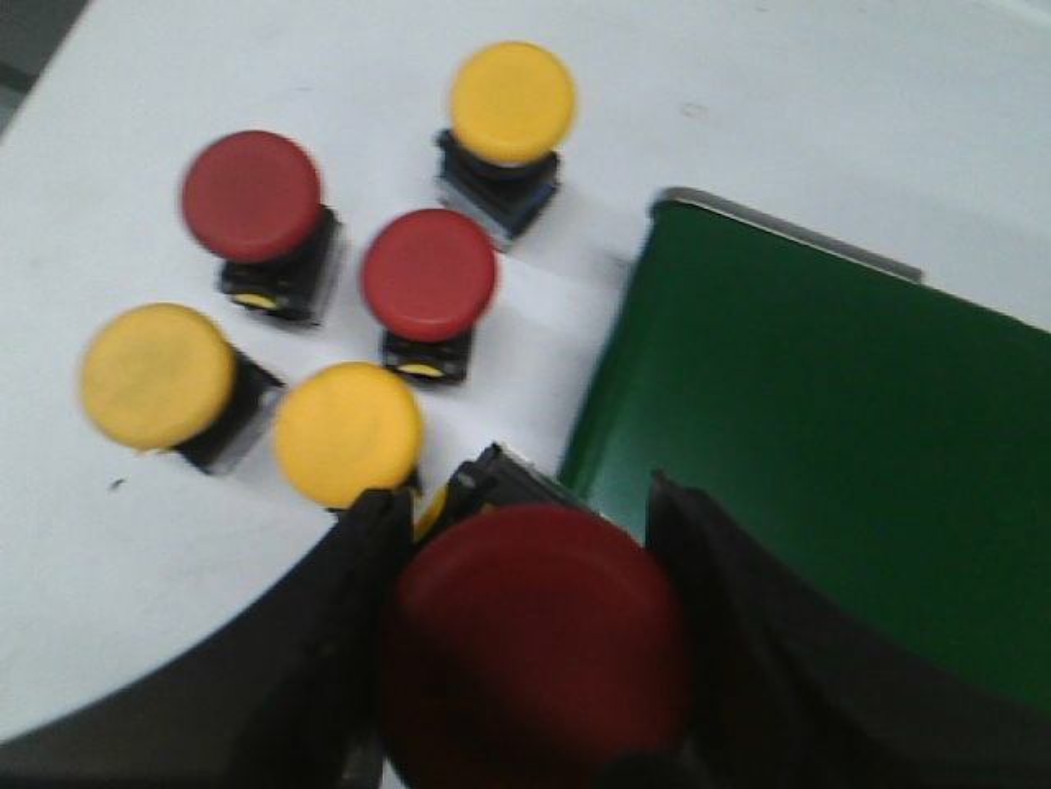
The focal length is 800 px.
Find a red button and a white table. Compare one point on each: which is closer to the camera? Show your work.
Red button: pixel (536, 641), depth ≈ 9.6 cm
White table: pixel (856, 97), depth ≈ 33.2 cm
Depths: 9.6 < 33.2
Closer to the camera: red button
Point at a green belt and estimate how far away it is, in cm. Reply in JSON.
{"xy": [787, 428], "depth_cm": 22.5}
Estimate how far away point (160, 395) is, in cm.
20.8
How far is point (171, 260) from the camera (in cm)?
29.2
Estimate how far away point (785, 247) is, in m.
0.24
